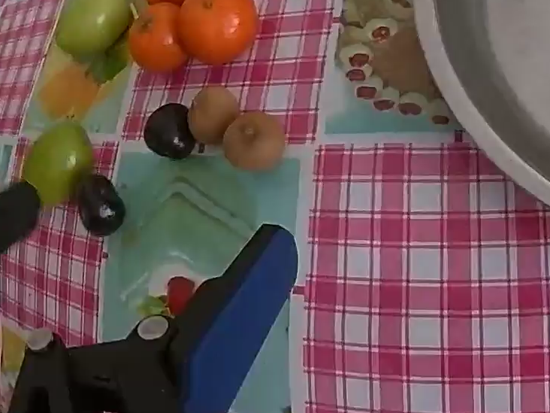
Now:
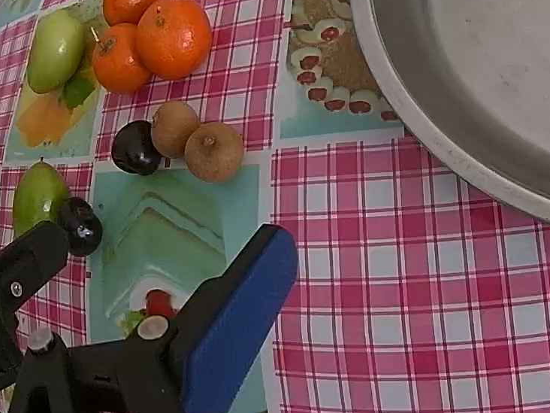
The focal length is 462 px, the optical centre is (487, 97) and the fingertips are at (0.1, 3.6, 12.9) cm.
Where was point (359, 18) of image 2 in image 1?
[421, 18]
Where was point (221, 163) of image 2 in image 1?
[261, 154]
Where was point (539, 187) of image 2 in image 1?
out of view
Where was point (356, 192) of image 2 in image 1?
[401, 194]
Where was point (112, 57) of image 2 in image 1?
[150, 35]
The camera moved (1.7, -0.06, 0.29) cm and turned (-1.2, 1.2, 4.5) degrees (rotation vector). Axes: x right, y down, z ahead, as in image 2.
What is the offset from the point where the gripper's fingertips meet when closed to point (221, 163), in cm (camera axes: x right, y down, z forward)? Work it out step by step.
In image 1: (261, 154)
Lens distortion: too large to triangulate
Depth by eye: about 15.9 cm
Right of the camera: about -10.4 cm
Down from the camera: about 2.6 cm
From the fingertips = (right, down, depth) - fingertips = (-10.4, 2.6, 15.9) - (0.1, 3.6, 12.9) = (-10.5, -1.0, 3.0) cm
Is that point where the fingertips would close? no
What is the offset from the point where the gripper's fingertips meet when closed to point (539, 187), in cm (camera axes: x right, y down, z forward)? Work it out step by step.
In image 1: out of view, so can't triangulate
Depth by eye: about 15.5 cm
Right of the camera = (x - centre x) * depth / focal length = (539 - 487) * 15.5 / 462 = 1.7 cm
Down from the camera = (y - centre y) * depth / focal length = (187 - 97) * 15.5 / 462 = 3.0 cm
From the fingertips = (right, down, depth) - fingertips = (1.7, 3.0, 15.5) - (0.1, 3.6, 12.9) = (1.6, -0.6, 2.6) cm
Is that point where the fingertips would close? no
